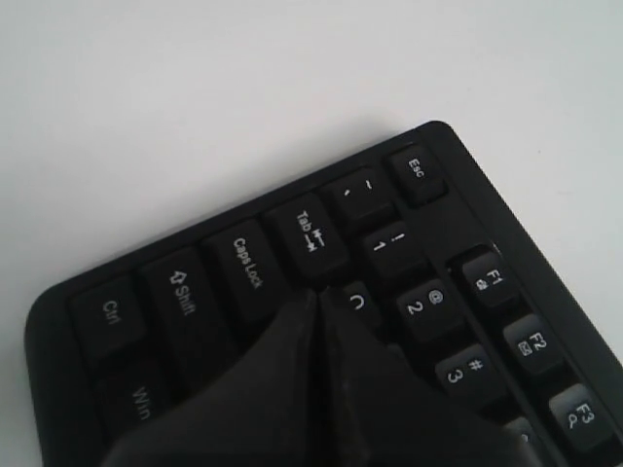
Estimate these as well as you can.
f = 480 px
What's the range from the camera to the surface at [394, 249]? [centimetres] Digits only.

13.5

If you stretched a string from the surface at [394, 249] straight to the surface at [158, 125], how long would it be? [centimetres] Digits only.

9.6

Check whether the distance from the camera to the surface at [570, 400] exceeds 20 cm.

No

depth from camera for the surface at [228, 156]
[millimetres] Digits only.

168

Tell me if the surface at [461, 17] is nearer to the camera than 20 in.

Yes

